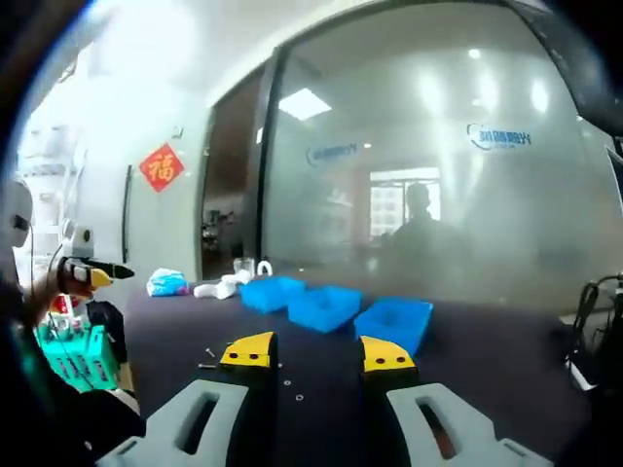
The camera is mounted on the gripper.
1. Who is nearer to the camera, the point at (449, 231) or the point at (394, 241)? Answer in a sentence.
The point at (449, 231) is closer.
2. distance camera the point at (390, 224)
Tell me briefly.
65.4 centimeters from the camera.
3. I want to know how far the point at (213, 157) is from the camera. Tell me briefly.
150.3 centimeters, roughly.
